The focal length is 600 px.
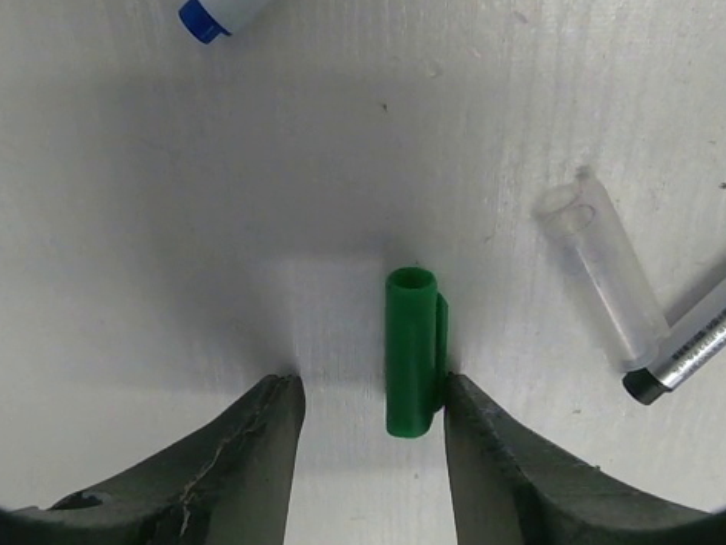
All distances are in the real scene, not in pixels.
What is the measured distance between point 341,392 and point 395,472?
0.03m

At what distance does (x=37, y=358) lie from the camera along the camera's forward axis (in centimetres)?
14.7

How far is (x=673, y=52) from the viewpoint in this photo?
11.0 centimetres

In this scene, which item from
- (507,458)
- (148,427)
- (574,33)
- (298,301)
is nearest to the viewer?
(507,458)

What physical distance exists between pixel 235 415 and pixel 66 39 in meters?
0.07

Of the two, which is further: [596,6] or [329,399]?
[329,399]

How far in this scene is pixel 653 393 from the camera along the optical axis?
5.43 inches

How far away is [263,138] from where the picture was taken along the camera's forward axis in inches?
4.69

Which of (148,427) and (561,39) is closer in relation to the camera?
(561,39)

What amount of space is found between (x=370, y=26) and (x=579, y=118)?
4.3 cm

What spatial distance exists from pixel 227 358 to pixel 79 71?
69 millimetres

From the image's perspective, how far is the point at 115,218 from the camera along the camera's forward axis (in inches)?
5.03

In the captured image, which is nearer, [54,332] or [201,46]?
[201,46]

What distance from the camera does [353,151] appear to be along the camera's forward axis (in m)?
0.12

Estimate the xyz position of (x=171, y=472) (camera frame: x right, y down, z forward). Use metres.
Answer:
(-0.027, 0.028, 0.083)

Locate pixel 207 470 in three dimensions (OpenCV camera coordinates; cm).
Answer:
(-2.2, 2.8, 8.4)

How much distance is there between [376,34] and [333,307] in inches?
2.30

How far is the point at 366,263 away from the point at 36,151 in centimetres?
7.0

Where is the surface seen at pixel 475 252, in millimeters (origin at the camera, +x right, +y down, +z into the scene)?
(24, -4, 130)

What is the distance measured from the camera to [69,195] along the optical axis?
12.5cm

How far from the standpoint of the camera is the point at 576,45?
11.0cm

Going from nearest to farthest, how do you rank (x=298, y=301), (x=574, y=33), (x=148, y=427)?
1. (x=574, y=33)
2. (x=298, y=301)
3. (x=148, y=427)

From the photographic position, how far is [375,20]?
0.356 ft
